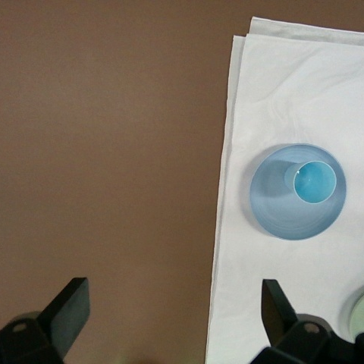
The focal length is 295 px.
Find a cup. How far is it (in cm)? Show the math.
Pixel: (314, 183)
Endpoints: (284, 182), (336, 182)
Span in the image = 336 − 284 = 52 px
Actual span ≈ 9.0 cm
Distance = focal length × actual span / span in the image = 295 × 9.0 / 52 = 51.1 cm
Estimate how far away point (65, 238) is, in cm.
62.1
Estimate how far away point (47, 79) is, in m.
0.56
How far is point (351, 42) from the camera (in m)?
0.56
